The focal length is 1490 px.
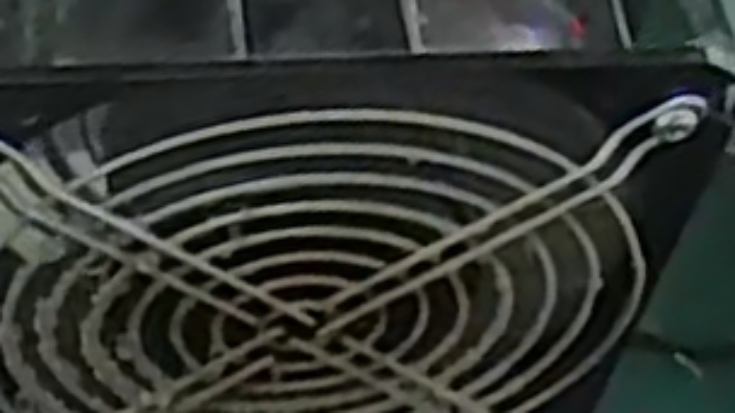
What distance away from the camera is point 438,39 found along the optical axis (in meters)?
0.25

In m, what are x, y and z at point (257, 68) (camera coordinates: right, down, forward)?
(-0.018, -0.023, 0.245)

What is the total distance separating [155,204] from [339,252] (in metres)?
0.04

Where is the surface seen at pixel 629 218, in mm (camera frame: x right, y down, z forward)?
(49, 2, 285)

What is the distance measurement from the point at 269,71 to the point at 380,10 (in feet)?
0.07

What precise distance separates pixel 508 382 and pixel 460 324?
0.099 feet

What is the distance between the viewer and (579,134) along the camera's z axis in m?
0.27

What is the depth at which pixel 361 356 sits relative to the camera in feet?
1.04

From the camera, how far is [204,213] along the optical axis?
0.27 m

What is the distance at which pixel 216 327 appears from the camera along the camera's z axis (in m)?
0.30

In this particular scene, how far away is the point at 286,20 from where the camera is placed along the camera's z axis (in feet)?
0.82

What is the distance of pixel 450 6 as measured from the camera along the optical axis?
261 mm

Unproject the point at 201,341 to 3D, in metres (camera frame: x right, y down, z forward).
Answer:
(-0.034, 0.028, 0.303)

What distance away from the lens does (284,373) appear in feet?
1.03

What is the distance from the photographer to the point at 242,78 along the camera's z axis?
0.812 feet
